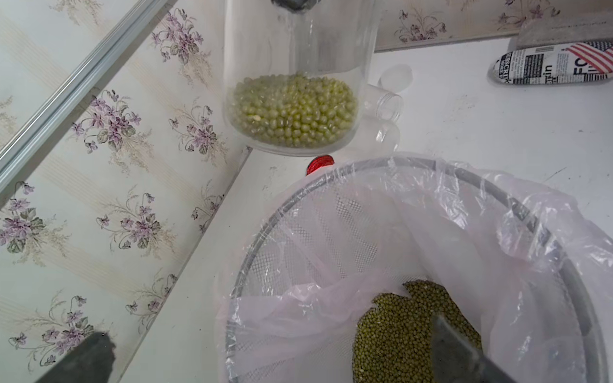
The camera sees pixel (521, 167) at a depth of 0.519 m.
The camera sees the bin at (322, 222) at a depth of 0.326 m.
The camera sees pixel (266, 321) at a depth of 0.286 m.
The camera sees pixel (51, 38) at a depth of 0.477 m.
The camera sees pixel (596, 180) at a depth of 0.472 m.
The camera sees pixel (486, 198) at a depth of 0.239 m.
